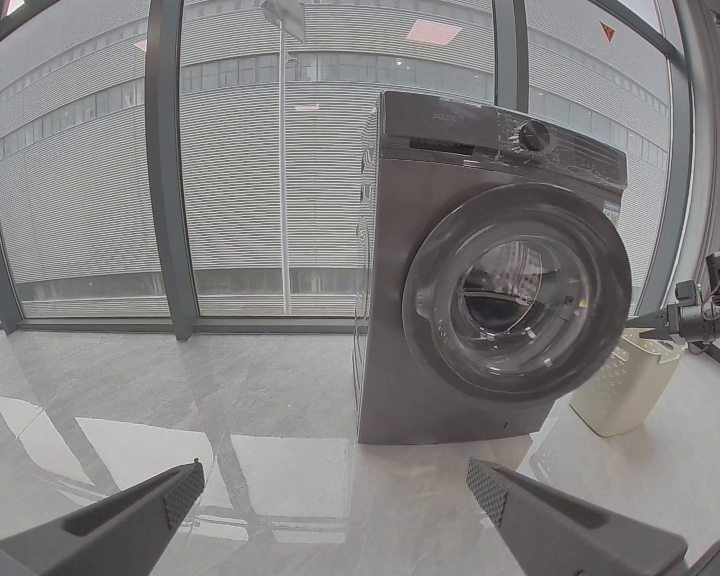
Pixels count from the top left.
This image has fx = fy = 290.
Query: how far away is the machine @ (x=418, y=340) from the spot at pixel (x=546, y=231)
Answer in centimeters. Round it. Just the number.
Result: 36
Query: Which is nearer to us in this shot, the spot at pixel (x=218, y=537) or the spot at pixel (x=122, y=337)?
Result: spot at pixel (x=218, y=537)
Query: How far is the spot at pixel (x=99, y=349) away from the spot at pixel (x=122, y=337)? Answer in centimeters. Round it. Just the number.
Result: 14
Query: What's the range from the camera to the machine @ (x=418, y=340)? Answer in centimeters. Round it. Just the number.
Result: 57
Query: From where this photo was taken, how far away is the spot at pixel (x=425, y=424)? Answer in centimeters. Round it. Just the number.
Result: 70
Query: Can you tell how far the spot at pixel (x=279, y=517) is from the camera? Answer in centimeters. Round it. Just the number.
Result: 50
